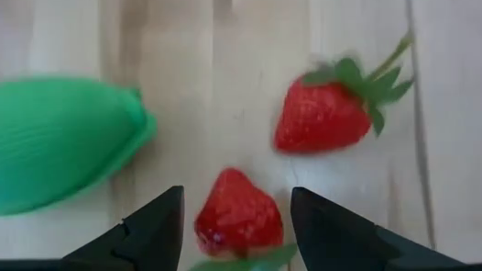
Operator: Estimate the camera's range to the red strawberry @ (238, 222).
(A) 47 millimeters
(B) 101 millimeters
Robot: B
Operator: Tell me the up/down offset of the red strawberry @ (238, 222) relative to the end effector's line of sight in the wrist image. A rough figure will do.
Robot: 3 millimeters down
